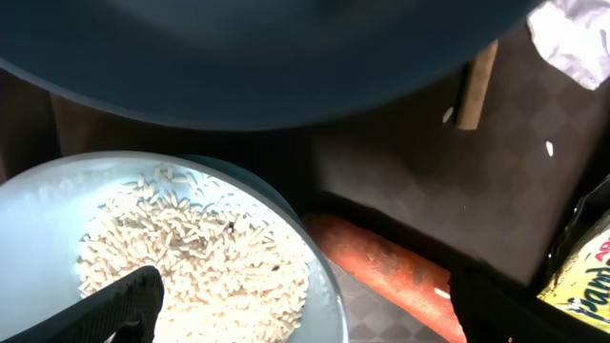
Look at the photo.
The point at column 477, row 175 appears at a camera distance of 0.13 meters.
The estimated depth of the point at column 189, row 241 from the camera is 0.12 meters.
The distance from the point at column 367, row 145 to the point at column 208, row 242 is 0.07 meters.
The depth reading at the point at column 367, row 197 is 0.13 meters.
